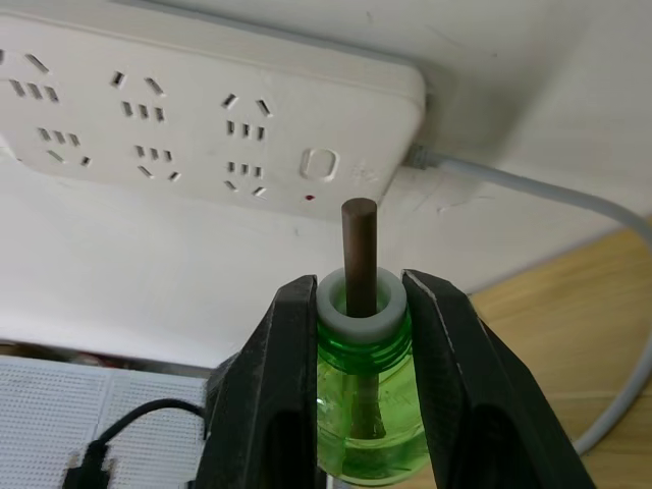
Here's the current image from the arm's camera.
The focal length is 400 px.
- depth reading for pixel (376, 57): 6.0 inches.
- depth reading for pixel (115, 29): 5.1 inches.
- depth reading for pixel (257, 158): 6.9 inches.
